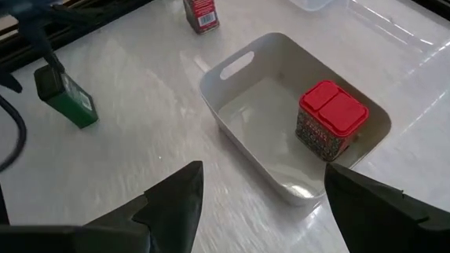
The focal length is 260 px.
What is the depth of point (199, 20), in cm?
44.4
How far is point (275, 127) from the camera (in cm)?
36.6
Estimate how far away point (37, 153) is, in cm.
38.8
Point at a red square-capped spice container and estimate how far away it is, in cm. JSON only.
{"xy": [331, 112], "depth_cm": 27.0}
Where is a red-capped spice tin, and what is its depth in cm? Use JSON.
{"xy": [210, 23], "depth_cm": 46.1}
